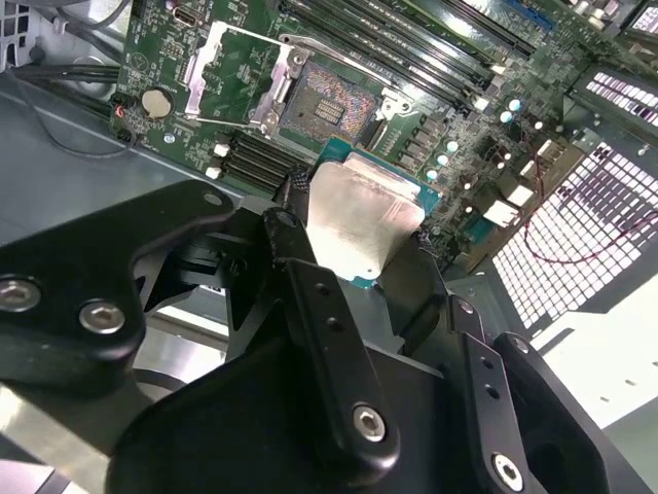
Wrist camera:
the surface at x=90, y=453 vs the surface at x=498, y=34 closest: surface at x=90, y=453
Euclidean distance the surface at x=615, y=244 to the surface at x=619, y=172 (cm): 4.9
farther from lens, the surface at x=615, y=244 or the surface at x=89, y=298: surface at x=615, y=244
